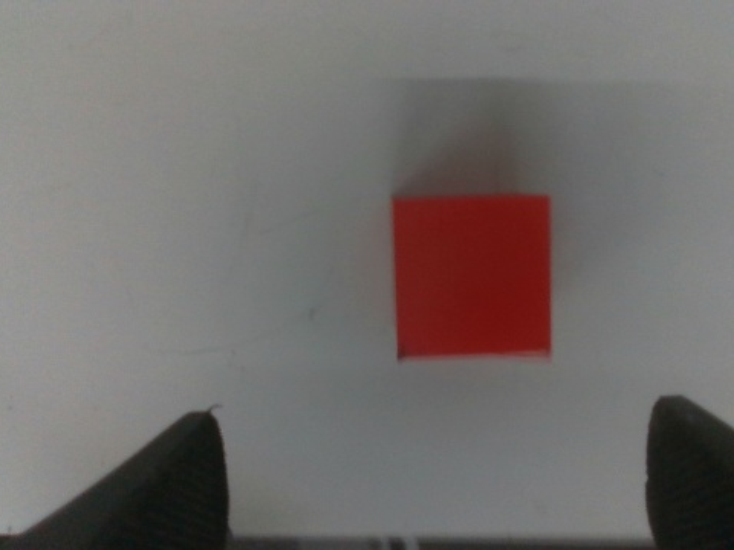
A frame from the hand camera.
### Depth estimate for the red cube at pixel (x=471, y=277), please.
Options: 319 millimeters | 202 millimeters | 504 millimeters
202 millimeters

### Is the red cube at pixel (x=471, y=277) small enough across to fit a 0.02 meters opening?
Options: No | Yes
No

